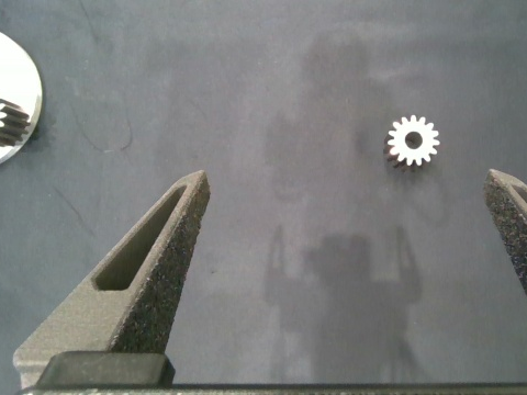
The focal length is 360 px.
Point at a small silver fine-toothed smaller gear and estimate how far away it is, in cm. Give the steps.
Location: (412, 142)
Opposite edges: (404, 169), (419, 119)
Size in the image = √((419 - 404)² + (169 - 119)²) = 52 px
Physical size ≈ 4.4 cm
Depth = focal length × physical size / size in the image = 360 × 4.4 / 52 = 30.5 cm
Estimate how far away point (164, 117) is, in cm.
32.3
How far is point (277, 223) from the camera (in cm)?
31.2
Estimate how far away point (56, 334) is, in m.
0.067
